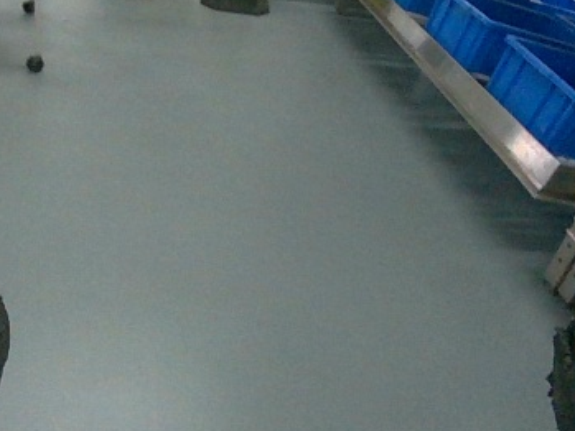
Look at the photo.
The distance from the camera to the point at column 552, row 273 comes out to 6 feet.
The depth of the shelf at column 468, row 86 is 7 feet.
Comparing the point at column 570, row 425 and the point at column 434, row 27, the smaller distance from the camera belongs to the point at column 570, row 425.
Seen from the camera, the point at column 475, row 111 lies at a depth of 6 feet.
The distance from the camera to the point at column 473, row 66 is 7 feet.
Measured in 3D, the distance from the point at column 434, row 27 to the point at column 570, row 425 is 8 feet.
